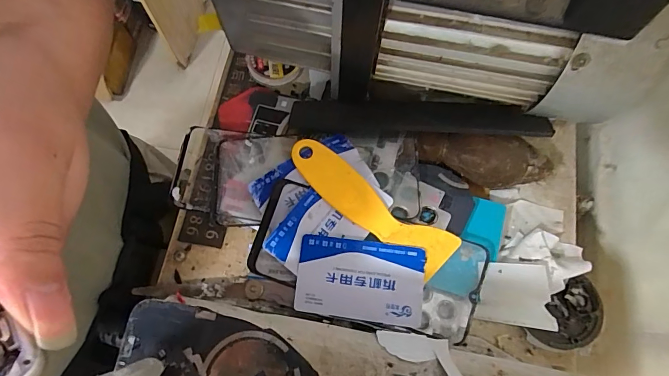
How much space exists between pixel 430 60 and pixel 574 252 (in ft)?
0.609

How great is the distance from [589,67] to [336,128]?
160 millimetres

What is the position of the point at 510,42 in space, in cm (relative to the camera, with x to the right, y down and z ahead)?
(9.9, -8.3, 23.1)

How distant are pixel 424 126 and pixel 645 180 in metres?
0.201

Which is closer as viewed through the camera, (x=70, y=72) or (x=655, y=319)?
(x=70, y=72)

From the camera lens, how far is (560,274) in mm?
285

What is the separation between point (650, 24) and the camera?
21.1 centimetres

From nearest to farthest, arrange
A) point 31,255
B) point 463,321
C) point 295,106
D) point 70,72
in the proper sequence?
point 31,255 < point 70,72 < point 463,321 < point 295,106

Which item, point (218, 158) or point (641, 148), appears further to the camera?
point (641, 148)

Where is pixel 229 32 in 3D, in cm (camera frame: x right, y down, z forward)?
(-7.2, -10.5, 26.7)

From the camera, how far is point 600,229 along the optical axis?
1.213ft

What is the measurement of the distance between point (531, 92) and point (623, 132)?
7.26 inches

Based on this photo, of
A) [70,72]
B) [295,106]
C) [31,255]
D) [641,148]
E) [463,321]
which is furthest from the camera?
[641,148]

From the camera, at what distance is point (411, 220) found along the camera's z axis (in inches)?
11.14

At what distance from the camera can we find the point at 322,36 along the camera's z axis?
0.248 meters

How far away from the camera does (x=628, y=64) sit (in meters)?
0.224

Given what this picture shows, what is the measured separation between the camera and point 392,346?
208 mm

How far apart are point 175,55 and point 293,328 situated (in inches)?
58.20

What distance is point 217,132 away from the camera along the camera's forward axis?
318mm

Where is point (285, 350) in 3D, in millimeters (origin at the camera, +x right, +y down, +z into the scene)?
(-26, 86, 204)

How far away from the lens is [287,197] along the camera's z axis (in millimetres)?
289

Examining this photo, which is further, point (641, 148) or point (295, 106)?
point (641, 148)

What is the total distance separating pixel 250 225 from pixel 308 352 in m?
0.120
